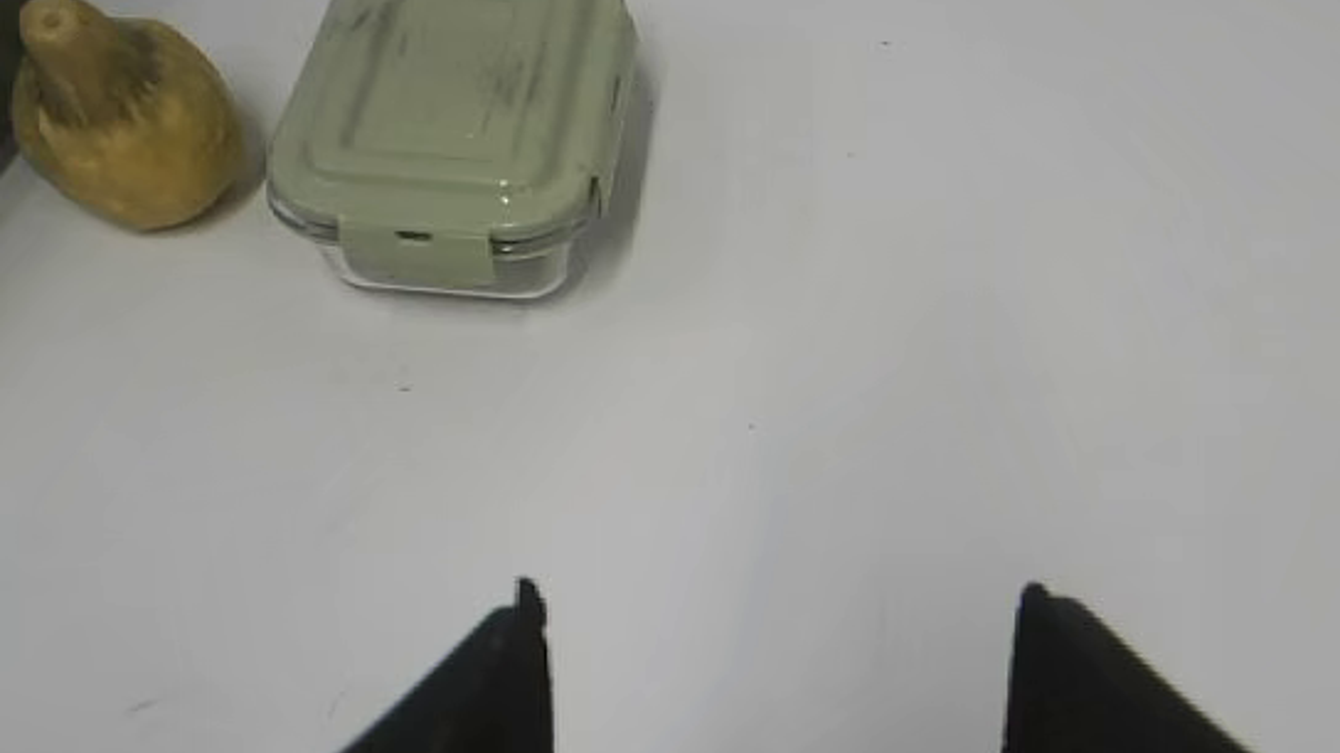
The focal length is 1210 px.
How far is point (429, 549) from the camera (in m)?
0.368
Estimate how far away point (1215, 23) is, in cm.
53.6
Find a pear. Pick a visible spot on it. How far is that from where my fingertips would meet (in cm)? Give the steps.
Where the fingertips would meet: at (782, 683), depth ≈ 12.1 cm
Pear: at (119, 109), depth ≈ 38.4 cm
Ahead = object depth - fingertip depth = 38.4 - 12.1 = 26.3 cm
Right of the fingertips ≈ -21.2 cm
Down from the fingertips ≈ -12.7 cm
Straight-line distance = sqrt(ahead^2 + right^2 + down^2) = sqrt(26.3^2 + (-21.2)^2 + (-12.7)^2) = 36.1 cm
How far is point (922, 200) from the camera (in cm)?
46.5
